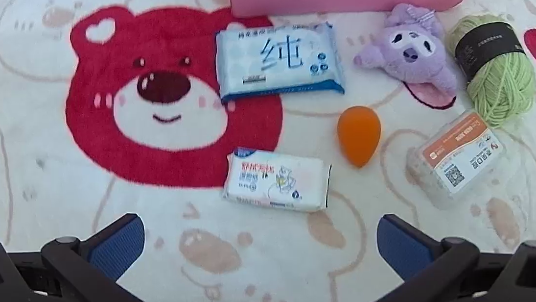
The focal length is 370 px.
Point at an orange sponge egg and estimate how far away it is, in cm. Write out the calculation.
Pixel: (358, 123)
Endpoints: (359, 106), (359, 167)
Size in the image = 167 − 106 = 61 px
True size ≈ 5.4 cm
Depth = focal length × true size / size in the image = 370 × 5.4 / 61 = 32.8 cm
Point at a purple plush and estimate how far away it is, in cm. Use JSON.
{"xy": [409, 50], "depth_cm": 34.0}
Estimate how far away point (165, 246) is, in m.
0.289
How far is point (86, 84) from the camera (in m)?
0.365
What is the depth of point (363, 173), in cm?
32.0
